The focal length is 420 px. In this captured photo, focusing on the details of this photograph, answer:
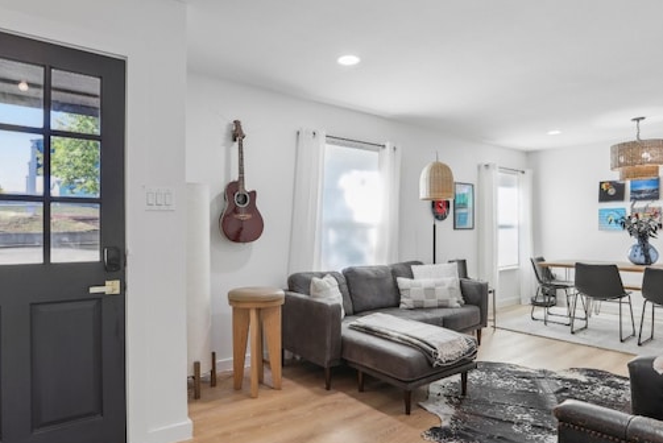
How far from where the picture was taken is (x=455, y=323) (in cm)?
399

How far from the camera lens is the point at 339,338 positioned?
128 inches

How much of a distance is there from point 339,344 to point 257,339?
64 cm

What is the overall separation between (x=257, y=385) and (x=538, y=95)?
148 inches

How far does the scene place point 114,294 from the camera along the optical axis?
2.17 meters

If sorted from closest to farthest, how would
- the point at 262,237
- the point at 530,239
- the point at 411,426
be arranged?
1. the point at 411,426
2. the point at 262,237
3. the point at 530,239

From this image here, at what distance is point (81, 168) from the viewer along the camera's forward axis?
2.11m

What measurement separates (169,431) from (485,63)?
343 cm

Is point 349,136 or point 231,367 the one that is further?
point 349,136

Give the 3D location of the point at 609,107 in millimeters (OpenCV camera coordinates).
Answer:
(2938, -1201, 4630)

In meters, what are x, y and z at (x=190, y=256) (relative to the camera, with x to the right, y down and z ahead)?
(-1.03, 0.25, 2.99)

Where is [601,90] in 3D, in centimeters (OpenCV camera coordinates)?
(251, -122, 408)

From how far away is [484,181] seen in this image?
6312 mm

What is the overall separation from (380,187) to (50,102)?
342cm

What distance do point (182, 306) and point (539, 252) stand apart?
255 inches

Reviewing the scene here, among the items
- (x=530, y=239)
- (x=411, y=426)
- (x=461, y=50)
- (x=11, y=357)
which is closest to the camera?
(x=11, y=357)

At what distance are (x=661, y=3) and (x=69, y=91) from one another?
10.8 feet

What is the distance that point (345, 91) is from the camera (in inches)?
160

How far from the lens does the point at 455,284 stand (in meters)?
4.43

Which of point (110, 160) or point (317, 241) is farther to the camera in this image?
point (317, 241)

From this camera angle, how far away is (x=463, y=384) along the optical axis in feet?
9.98

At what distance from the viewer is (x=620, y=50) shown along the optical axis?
10.5 feet

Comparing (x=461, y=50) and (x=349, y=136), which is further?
(x=349, y=136)
